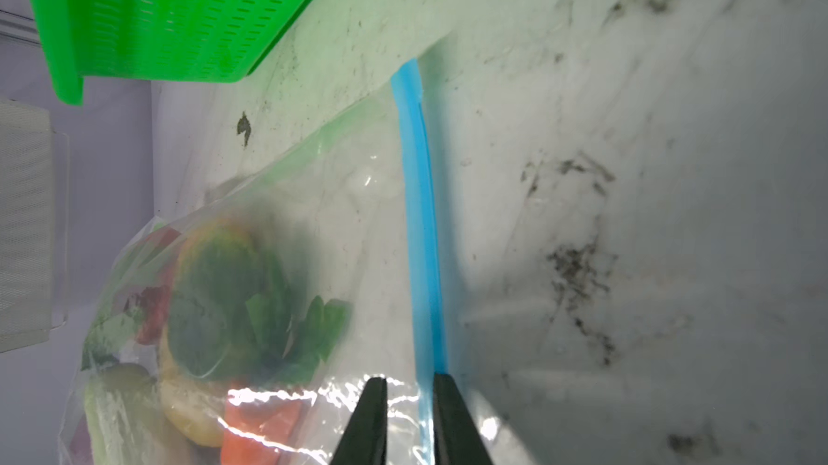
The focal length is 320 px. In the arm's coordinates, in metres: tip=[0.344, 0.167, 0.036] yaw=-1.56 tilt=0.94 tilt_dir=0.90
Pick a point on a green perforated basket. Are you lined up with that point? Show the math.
Green perforated basket: pixel (147, 8)
Spot straight below the gripper: (441, 371)
Error right in the image ≈ -0.105 m
Error up in the image ≈ 0.138 m
Image right, in the arm's axes = (cos(yaw), sin(yaw)) = (cos(-1.56), sin(-1.56)) = (0.011, -1.000)
Image up, in the arm's axes = (-sin(yaw), cos(yaw)) = (1.000, 0.011)
Move = error right × image right + error up × image up = -0.105 × (0.011, -1.000) + 0.138 × (1.000, 0.011) = (0.137, 0.107) m
New position = tip + move = (0.344, 0.167) + (0.137, 0.107) = (0.481, 0.274) m
Distance to move = √(0.137² + 0.107²) = 0.174 m
Lined up (within 0.02 m)? 0.174 ≥ 0.02, so no
